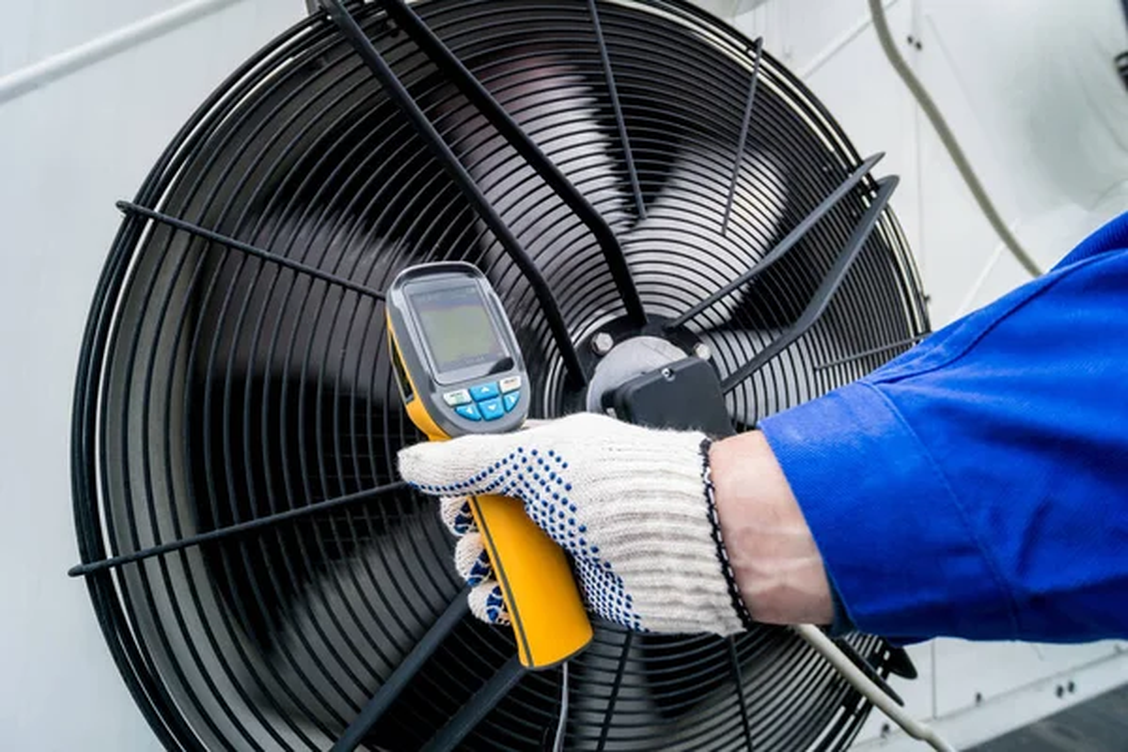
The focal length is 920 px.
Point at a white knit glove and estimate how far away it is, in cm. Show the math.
Pixel: (598, 516)
Edges: (410, 448), (734, 579)
Size in the image = √((734 - 410)² + (579 - 448)²) = 349 px
Real size ≈ 14.7 cm
Distance from the camera = focal length × real size / size in the image = 920 × 14.7 / 349 = 38.8 cm
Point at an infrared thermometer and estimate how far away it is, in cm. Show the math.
Pixel: (484, 401)
Edges: (423, 266), (559, 660)
Size in the image = √((559 - 423)² + (660 - 266)²) = 417 px
Real size ≈ 19.3 cm
Distance from the camera = focal length × real size / size in the image = 920 × 19.3 / 417 = 42.6 cm
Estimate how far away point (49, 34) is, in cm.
48.6
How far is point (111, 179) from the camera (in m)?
0.503
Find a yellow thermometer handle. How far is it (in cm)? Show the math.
Pixel: (532, 583)
Edges: (493, 497), (566, 658)
Size in the image = √((566 - 493)² + (658 - 497)²) = 177 px
Real size ≈ 7.9 cm
Distance from the camera = focal length × real size / size in the image = 920 × 7.9 / 177 = 41.1 cm
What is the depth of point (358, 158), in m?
0.522
